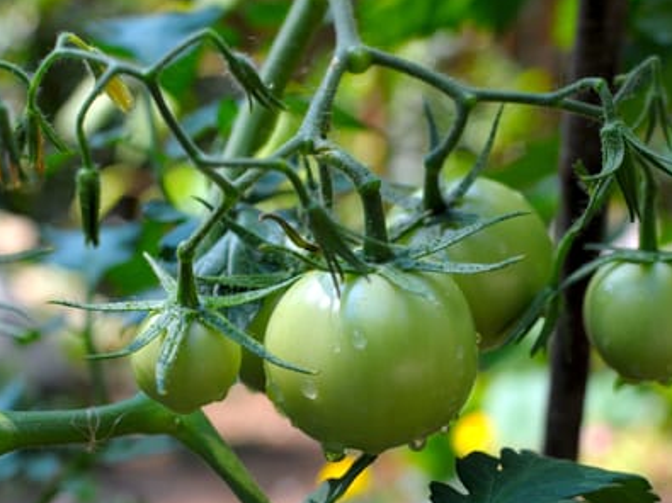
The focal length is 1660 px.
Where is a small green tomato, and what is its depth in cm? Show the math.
Location: (189, 369)
Edge pixels: (136, 379), (240, 357)
Size in the image = √((240 - 136)² + (379 - 357)²) = 106 px
Real size ≈ 2.4 cm
Depth = focal length · real size / size in the image = 1660 · 2.4 / 106 = 37.6 cm
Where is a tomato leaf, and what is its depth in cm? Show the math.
Location: (533, 495)
Edge pixels: (432, 500), (655, 498)
Size in the image = √((655 - 432)² + (500 - 498)²) = 223 px
Real size ≈ 5.7 cm
Depth = focal length · real size / size in the image = 1660 · 5.7 / 223 = 42.4 cm
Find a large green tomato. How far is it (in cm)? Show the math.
Location: (371, 357)
Edge pixels: (264, 366), (477, 349)
Size in the image = √((477 - 264)² + (366 - 349)²) = 214 px
Real size ≈ 4.8 cm
Depth = focal length · real size / size in the image = 1660 · 4.8 / 214 = 37.2 cm
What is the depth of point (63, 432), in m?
0.415
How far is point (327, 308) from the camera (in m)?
0.372
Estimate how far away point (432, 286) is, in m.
0.379
